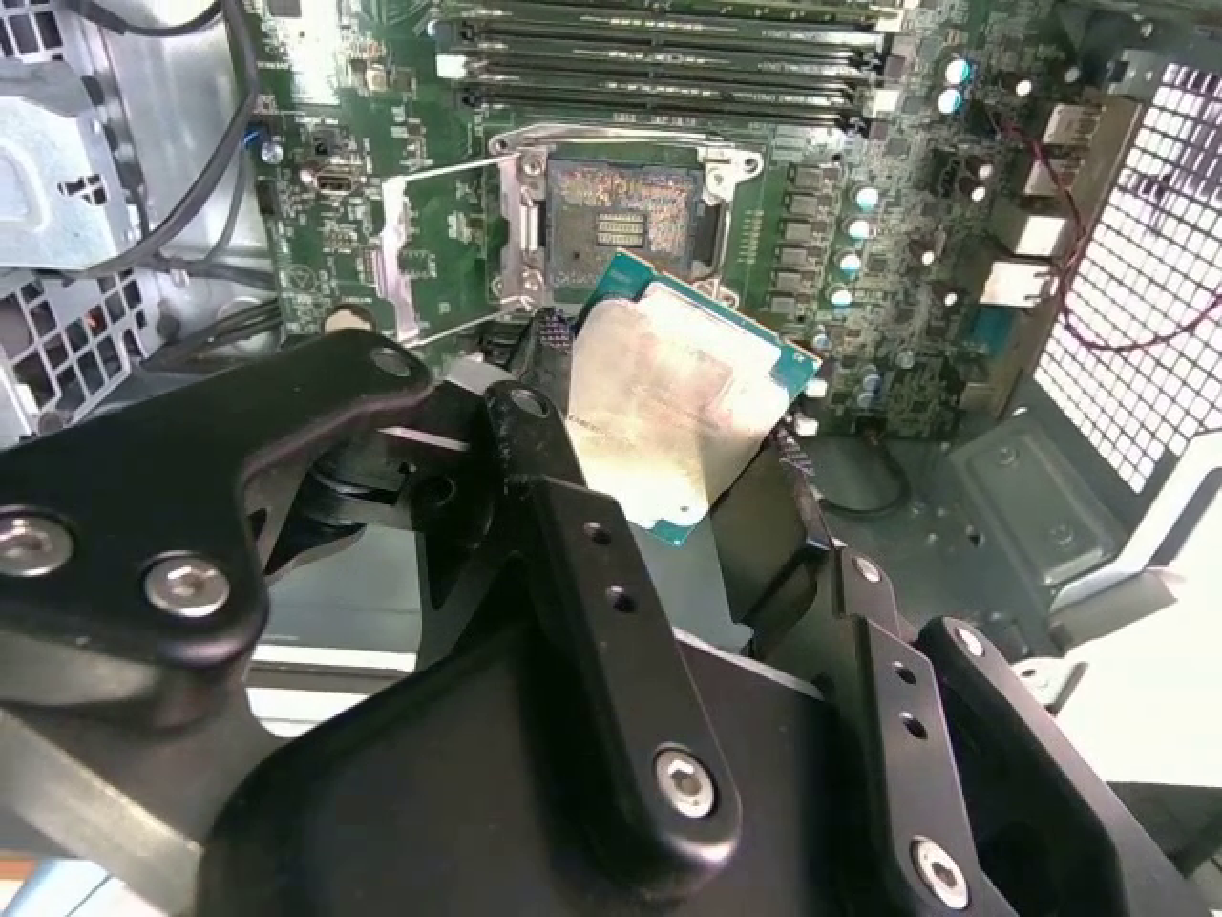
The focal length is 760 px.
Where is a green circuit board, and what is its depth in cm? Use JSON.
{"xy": [766, 148], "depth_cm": 28.1}
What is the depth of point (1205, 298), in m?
0.210
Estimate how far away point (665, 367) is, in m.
0.140
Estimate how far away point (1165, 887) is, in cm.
8.0
